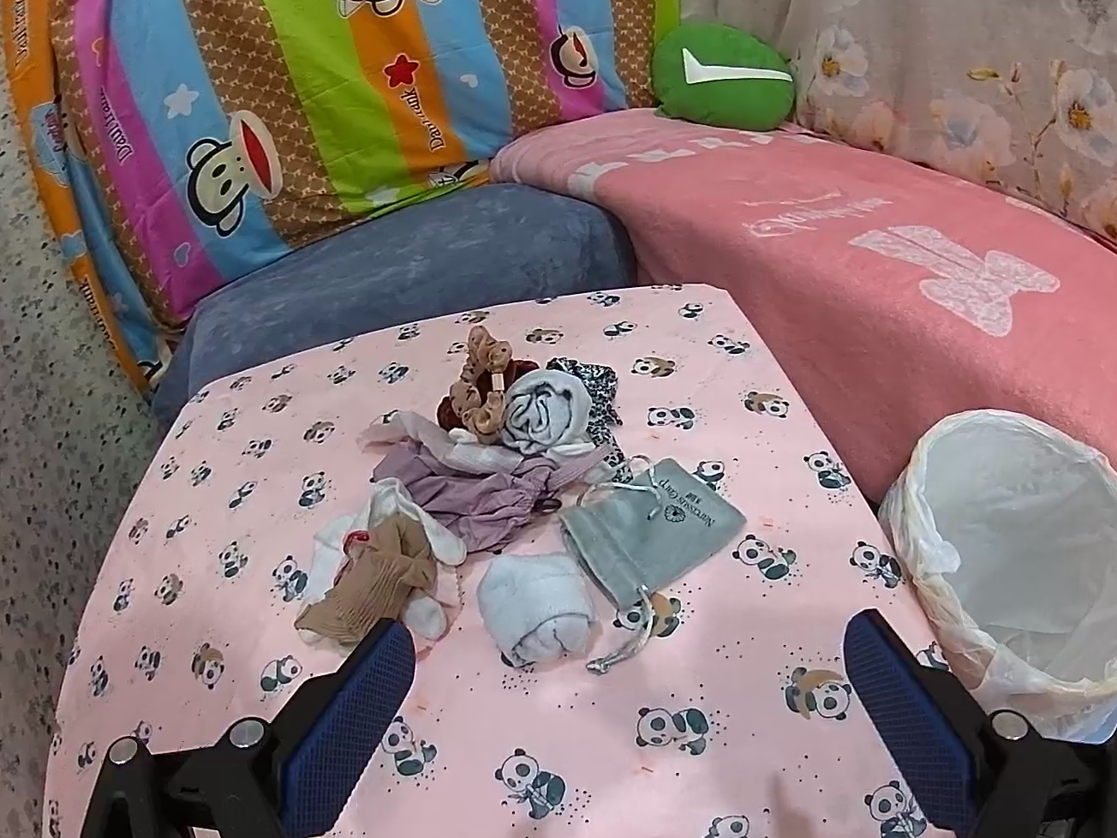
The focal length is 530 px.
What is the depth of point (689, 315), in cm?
49.4
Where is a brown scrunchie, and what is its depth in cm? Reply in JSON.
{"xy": [473, 405], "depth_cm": 31.9}
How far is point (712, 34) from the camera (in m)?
0.939
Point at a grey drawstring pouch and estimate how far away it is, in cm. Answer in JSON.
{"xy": [640, 537], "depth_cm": 30.3}
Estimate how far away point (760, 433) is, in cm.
36.8
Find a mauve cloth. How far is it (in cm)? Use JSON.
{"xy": [482, 510], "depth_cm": 30.1}
